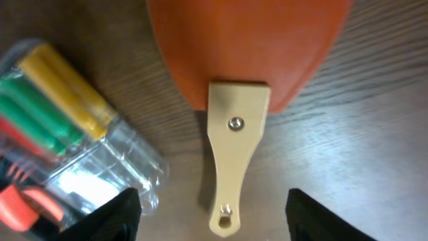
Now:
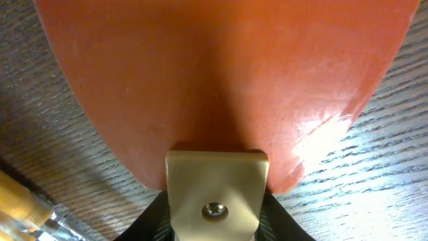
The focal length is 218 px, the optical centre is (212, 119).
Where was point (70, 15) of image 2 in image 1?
out of view
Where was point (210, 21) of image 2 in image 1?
out of view
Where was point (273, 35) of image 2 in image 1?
out of view
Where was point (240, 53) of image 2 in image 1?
out of view
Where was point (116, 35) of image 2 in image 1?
out of view
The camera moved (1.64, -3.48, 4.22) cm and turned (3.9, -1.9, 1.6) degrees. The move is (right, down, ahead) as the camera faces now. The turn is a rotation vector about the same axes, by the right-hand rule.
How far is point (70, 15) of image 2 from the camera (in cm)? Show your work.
Same point in image 1: out of view, so can't triangulate
Depth ≈ 6.9 cm
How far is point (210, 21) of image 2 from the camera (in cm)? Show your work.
Same point in image 1: out of view, so can't triangulate
Depth ≈ 6.8 cm
